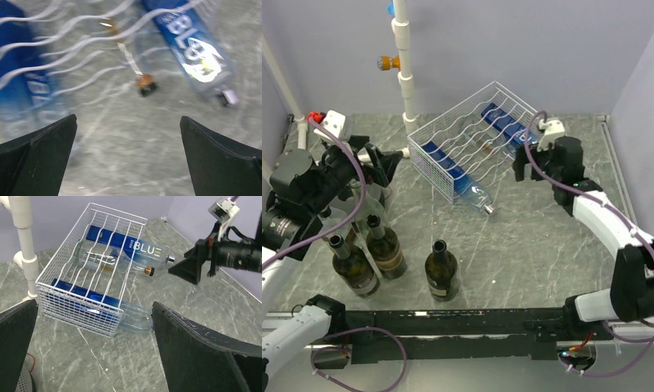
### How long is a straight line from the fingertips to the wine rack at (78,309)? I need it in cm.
33.1

